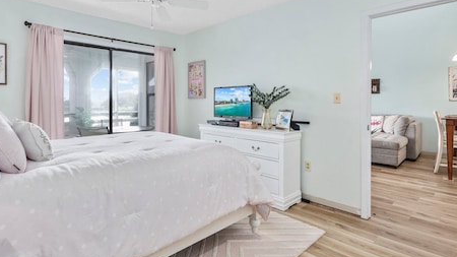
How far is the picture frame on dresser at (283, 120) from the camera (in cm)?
317.0
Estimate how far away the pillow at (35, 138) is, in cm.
159.9
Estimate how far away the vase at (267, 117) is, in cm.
331.6
